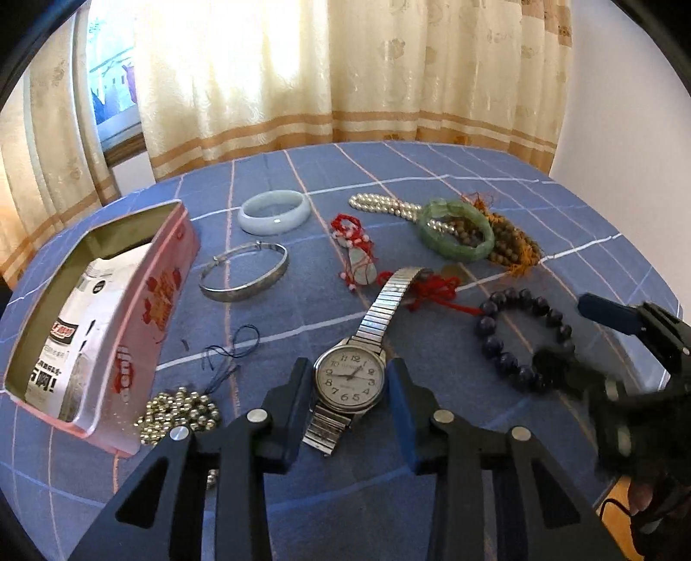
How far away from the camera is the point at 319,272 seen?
189 mm

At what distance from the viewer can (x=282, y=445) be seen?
6.8 cm

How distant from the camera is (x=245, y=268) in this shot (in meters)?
0.19

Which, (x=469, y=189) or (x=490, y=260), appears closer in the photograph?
(x=490, y=260)

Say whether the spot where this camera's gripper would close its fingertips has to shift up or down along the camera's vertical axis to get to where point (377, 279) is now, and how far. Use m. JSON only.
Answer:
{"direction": "up", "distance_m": 0.048}

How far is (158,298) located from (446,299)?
19.4 centimetres

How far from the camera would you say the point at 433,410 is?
0.08m

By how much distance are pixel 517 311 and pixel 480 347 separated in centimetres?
5.0

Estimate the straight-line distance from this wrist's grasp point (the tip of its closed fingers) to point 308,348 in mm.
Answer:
27

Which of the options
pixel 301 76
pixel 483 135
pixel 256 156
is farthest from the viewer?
pixel 483 135

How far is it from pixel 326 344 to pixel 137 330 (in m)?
0.12

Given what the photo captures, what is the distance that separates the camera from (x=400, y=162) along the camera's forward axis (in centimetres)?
35.9

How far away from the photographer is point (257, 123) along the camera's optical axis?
58.1 cm

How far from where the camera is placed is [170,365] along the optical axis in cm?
13.3

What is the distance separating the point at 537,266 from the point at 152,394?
0.31 metres

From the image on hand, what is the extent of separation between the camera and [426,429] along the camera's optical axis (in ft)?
0.24

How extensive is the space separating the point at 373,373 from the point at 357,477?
50mm

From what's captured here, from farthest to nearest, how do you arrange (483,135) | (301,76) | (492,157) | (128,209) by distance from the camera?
(483,135)
(301,76)
(492,157)
(128,209)

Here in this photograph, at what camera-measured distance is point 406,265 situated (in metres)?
0.20

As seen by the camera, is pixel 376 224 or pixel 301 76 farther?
pixel 301 76

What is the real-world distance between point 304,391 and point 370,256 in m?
0.13

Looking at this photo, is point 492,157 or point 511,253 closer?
point 511,253

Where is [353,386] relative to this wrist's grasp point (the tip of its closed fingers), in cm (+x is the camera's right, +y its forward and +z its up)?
(0.3, -1.5, -0.5)

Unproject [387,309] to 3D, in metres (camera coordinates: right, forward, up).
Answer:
(0.022, 0.145, -0.006)

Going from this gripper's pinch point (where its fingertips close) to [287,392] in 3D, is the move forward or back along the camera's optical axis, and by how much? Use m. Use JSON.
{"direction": "back", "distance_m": 0.039}

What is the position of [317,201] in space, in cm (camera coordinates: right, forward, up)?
(-3.2, 26.7, 10.2)

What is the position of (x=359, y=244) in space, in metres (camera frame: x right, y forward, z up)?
(0.009, 0.205, 0.041)
